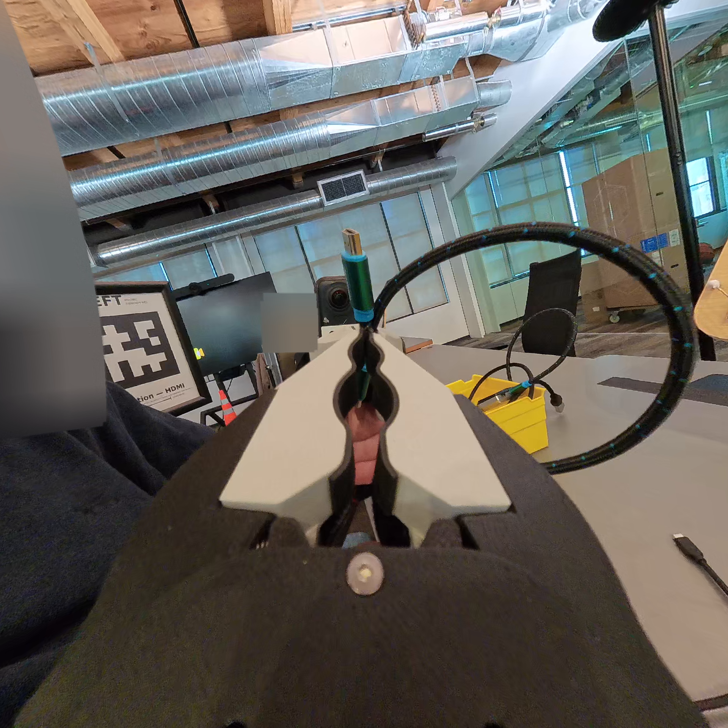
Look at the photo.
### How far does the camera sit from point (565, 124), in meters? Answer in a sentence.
The depth at point (565, 124) is 4.34 m.

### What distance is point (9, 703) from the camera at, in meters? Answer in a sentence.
Point (9, 703) has a depth from the camera of 0.14 m.

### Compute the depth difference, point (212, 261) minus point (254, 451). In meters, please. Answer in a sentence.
Taking point (254, 451) as the reference, point (212, 261) is farther away by 4.83 m.

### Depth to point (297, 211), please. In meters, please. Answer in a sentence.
The estimated depth of point (297, 211) from the camera is 4.35 m.

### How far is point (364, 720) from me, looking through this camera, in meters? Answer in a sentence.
The distance between the lens and point (364, 720) is 0.04 m.

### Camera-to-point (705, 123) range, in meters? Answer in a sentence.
In this image, the depth of point (705, 123) is roughly 3.59 m.

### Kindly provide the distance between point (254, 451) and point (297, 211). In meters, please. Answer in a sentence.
The distance from point (254, 451) to point (297, 211) is 4.89 m.

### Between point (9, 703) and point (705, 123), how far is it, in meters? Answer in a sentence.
The Euclidean distance from point (705, 123) to point (9, 703) measures 6.18 m.

